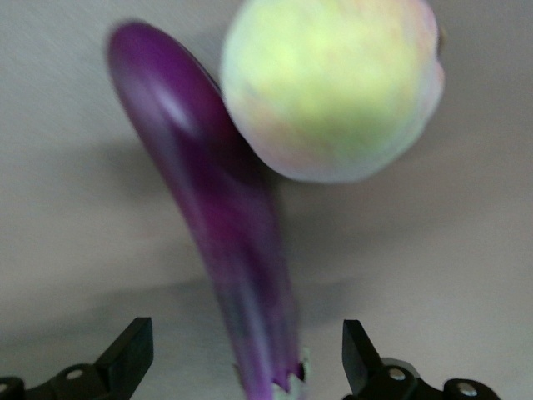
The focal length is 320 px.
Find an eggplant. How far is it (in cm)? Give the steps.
Pixel: (216, 217)
Endpoints: (186, 222), (268, 187)
Size in the image = √((268 − 186)² + (222 − 187)²) = 89 px
True size ≈ 4.0 cm
Depth = focal length × true size / size in the image = 320 × 4.0 / 89 = 14.4 cm
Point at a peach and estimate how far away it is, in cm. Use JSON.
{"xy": [333, 83], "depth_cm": 9.0}
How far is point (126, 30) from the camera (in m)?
0.11
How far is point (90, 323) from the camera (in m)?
0.17
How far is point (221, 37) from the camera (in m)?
0.14
